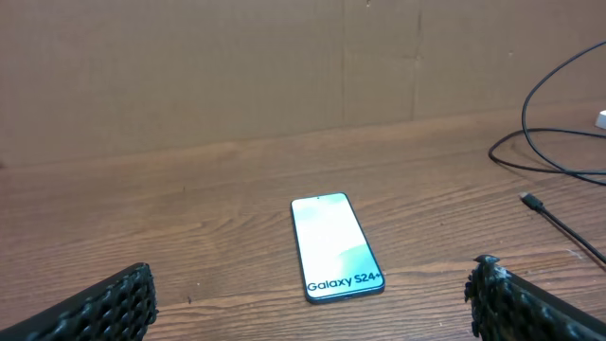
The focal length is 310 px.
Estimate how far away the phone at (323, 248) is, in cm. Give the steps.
True size ~ 7.3 cm
Edges: (299, 253), (366, 241)
Size in the image = sqrt((366 - 299)**2 + (253 - 241)**2) = 68 px
Distance = focal length * true size / size in the image = 310 * 7.3 / 68 = 33.3 cm
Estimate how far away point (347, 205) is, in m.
0.389
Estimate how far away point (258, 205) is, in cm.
41.8
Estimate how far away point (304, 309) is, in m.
0.274
